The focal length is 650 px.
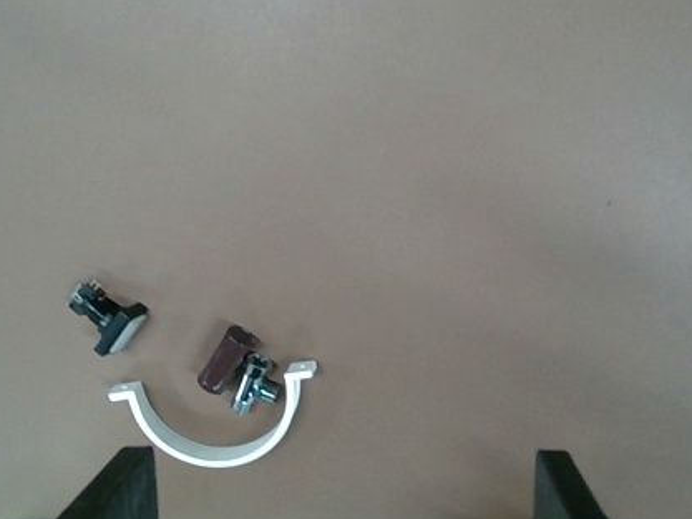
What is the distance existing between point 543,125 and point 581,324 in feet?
0.617

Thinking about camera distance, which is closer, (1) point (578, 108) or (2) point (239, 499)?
(1) point (578, 108)

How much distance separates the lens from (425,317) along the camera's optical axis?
59.8 centimetres

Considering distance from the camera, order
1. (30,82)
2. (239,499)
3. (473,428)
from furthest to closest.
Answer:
(239,499) > (473,428) > (30,82)

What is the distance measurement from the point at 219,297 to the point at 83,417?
194 mm

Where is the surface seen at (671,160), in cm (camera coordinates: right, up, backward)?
(28.3, 8.6, -53.8)

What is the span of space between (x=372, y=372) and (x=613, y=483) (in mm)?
266

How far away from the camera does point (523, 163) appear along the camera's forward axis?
551 mm

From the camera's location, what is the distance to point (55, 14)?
0.555m

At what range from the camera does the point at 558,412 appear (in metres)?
0.612

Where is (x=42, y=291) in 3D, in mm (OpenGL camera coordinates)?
(-287, -30, -627)

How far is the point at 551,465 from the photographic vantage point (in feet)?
0.504

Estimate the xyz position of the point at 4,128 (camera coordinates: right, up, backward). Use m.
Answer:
(-0.304, 0.117, -0.587)

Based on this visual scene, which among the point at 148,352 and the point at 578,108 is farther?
the point at 148,352

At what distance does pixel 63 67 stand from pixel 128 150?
88mm

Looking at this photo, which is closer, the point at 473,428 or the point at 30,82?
the point at 30,82

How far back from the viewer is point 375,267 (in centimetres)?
59.0

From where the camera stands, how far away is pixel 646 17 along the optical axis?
20.03 inches

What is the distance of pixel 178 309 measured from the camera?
619 mm

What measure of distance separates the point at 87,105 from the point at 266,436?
0.349 metres

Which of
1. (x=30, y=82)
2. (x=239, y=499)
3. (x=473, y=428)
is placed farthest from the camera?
(x=239, y=499)

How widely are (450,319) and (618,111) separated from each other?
0.772 feet

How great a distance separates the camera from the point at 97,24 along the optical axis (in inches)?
21.81
